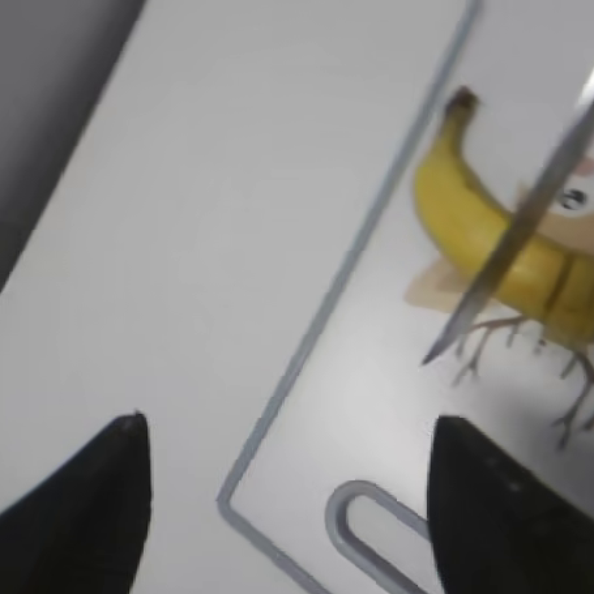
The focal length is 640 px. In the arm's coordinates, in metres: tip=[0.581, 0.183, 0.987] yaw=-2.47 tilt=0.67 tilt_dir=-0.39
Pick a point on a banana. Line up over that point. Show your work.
Banana: at (468, 222)
Spot straight below the gripper: (439, 450)
Gap right in the picture ≈ 0.023 m
Gap up in the picture ≈ 0.101 m
Picture right, in the arm's axes = (cos(yaw), sin(yaw)) = (cos(-2.47), sin(-2.47)) = (-0.783, -0.622)
Picture up, in the arm's axes = (-sin(yaw), cos(yaw)) = (0.622, -0.783)
Move = gap right × picture right + gap up × picture up = 0.023 × (-0.783, -0.622) + 0.101 × (0.622, -0.783) = (0.045, -0.093) m
Goal = tip + move = (0.581, 0.183) + (0.045, -0.093) = (0.626, 0.090) m
Length of the move = √(0.045² + (-0.093)²) = 0.103 m
Lined up before moving (within 0.02 m)? 0.103 ≥ 0.02, so no
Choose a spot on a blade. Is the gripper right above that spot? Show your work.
Blade: at (546, 171)
Spot straight below the gripper: (439, 450)
Gap right in the picture ≈ 0.058 m
Gap up in the picture ≈ 0.132 m
Picture right, in the arm's axes = (cos(yaw), sin(yaw)) = (cos(-2.47), sin(-2.47)) = (-0.783, -0.622)
Picture up, in the arm's axes = (-sin(yaw), cos(yaw)) = (0.622, -0.783)
Move = gap right × picture right + gap up × picture up = 0.058 × (-0.783, -0.622) + 0.132 × (0.622, -0.783) = (0.037, -0.139) m
Goal = tip + move = (0.581, 0.183) + (0.037, -0.139) = (0.618, 0.044) m
Length of the move = √(0.037² + (-0.139)²) = 0.144 m
Lined up (within 0.02 m)? 0.144 ≥ 0.02, so no
